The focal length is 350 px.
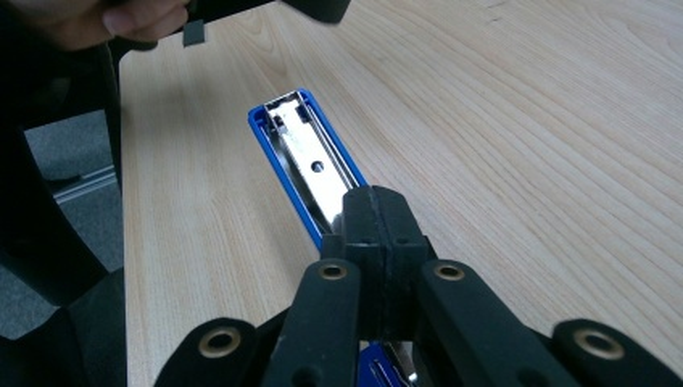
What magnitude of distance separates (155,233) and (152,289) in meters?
0.034

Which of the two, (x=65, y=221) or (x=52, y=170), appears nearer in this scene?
(x=65, y=221)

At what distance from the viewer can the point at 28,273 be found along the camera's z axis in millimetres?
329

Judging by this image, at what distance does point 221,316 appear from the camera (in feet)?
0.502

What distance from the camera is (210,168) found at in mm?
215

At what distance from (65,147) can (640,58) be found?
167.7cm

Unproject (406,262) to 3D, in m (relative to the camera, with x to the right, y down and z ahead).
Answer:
(0.015, 0.015, 0.076)

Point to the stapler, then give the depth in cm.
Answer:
[302,158], 11.5 cm

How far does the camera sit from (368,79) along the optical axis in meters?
0.251

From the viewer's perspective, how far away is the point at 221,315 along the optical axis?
6.06 inches

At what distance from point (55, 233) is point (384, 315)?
36.3cm

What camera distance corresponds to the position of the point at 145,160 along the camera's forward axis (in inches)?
8.94

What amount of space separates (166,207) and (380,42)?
0.202 meters

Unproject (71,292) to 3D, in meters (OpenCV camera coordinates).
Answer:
(-0.277, 0.101, 0.358)

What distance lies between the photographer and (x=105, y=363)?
0.719ft

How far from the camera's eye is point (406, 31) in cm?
28.7

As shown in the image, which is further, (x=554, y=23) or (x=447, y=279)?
(x=554, y=23)

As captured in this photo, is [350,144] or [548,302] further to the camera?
[350,144]
